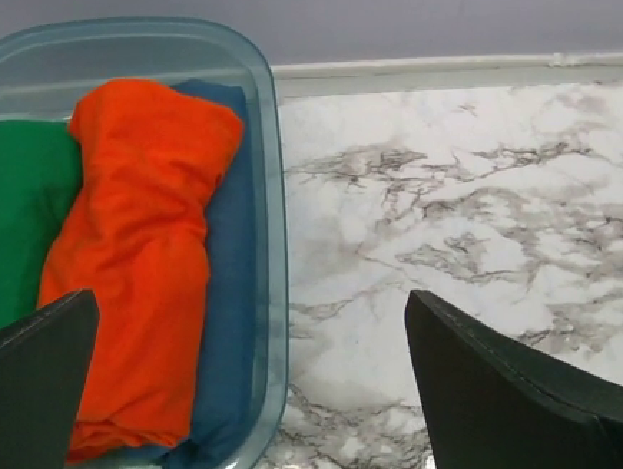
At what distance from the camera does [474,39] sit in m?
0.53

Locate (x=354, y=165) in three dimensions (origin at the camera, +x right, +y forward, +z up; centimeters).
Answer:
(3.6, 48.4, 5.9)

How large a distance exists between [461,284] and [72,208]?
0.29 meters

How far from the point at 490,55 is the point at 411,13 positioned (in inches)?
3.89

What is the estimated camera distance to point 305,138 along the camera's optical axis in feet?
1.63

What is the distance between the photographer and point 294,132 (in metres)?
0.50

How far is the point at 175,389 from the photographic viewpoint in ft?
0.98

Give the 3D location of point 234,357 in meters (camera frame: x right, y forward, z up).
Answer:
(-0.049, 0.353, -0.078)

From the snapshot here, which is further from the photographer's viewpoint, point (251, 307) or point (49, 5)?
point (49, 5)

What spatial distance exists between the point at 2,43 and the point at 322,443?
0.39m

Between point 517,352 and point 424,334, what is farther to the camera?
point 424,334

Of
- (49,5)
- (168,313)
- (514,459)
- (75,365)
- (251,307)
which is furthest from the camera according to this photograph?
(49,5)

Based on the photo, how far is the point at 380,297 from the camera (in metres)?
0.43

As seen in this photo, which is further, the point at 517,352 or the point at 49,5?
the point at 49,5

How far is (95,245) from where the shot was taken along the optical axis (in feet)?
1.00

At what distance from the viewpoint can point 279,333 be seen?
0.34 meters

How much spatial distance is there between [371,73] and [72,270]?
340 mm

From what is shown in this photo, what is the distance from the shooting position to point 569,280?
444 millimetres

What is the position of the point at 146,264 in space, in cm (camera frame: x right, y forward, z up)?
(-9.6, 32.2, -1.8)

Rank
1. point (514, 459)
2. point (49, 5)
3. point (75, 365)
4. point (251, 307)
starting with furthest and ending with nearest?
point (49, 5) → point (251, 307) → point (75, 365) → point (514, 459)

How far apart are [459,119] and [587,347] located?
0.709 feet

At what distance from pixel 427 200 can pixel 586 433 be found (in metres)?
0.41

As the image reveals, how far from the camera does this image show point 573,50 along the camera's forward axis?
548mm
